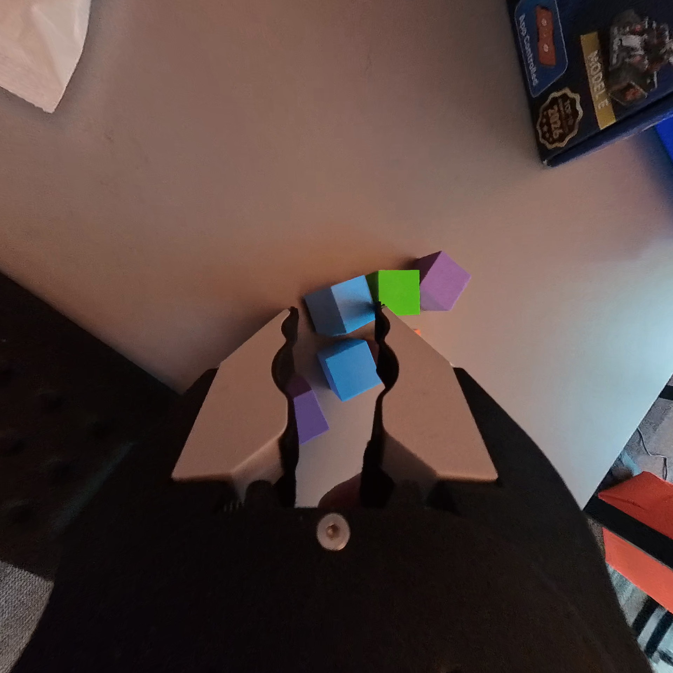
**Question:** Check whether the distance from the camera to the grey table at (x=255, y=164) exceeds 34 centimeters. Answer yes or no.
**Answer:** No

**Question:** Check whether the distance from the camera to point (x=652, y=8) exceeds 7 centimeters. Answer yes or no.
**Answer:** Yes

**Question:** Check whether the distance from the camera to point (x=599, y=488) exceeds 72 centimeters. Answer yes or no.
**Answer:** Yes

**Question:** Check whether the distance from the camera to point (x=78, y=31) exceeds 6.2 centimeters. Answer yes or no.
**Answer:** Yes

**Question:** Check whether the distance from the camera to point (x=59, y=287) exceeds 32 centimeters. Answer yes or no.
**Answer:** No

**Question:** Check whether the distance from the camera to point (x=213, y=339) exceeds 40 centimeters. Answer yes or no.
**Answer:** No

